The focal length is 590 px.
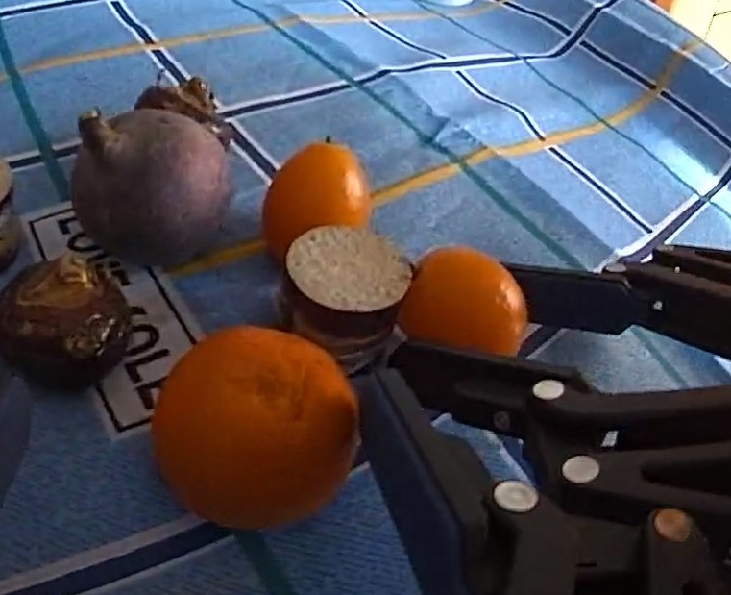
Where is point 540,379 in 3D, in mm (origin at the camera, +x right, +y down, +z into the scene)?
(41, 19, 130)

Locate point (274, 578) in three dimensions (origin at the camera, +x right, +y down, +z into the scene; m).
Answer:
(-0.017, 0.064, 0.122)

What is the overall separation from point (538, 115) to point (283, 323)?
0.223 metres

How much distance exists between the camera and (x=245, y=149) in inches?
9.02

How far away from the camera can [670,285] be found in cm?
16.3

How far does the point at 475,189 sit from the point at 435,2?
0.264 m

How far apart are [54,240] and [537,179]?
20.6 centimetres

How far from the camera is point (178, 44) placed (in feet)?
0.924

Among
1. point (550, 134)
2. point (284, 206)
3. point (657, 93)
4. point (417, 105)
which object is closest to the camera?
point (284, 206)

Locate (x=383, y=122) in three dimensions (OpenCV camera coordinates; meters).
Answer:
(0.010, -0.078, 0.260)

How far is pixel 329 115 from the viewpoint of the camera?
0.841 ft

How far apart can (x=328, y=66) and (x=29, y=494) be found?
250 mm

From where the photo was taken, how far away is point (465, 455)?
0.313 feet

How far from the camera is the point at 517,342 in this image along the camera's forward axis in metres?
0.165

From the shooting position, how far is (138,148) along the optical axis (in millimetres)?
147

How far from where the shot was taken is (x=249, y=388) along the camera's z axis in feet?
0.380

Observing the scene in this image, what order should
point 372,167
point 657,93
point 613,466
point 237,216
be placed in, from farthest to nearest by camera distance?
1. point 657,93
2. point 372,167
3. point 237,216
4. point 613,466

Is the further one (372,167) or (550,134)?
(550,134)

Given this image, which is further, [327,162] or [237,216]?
[237,216]

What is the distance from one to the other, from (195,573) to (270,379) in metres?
0.048

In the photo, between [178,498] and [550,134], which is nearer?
[178,498]

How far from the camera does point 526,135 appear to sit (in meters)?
0.291

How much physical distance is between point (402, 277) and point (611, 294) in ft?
0.227
